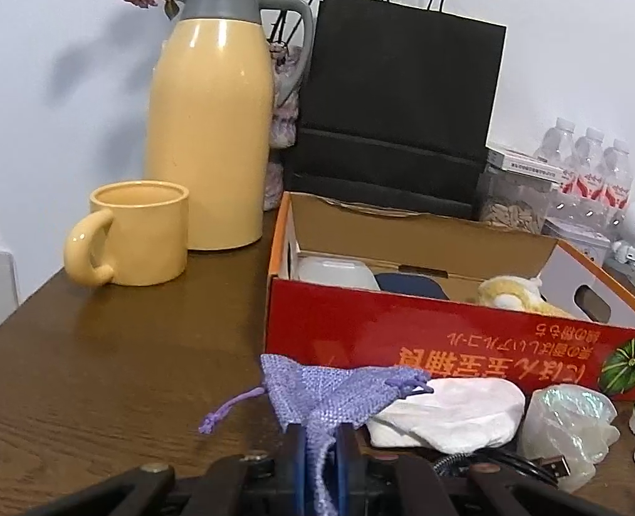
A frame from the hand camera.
1. depth check: point (542, 97) beyond point (228, 19)?
Yes
2. I'd like to know the distance between point (476, 206) and point (76, 202). Answer in inches.
Just about 26.7 inches.
3. What is the distance between the camera and point (111, 136)? Answer in inches.
Its depth is about 28.7 inches.
4. distance from camera to point (413, 351)? Answer in inches.
11.7 inches.
5. depth of point (476, 206)
Answer in inches.
Estimated at 25.9 inches.
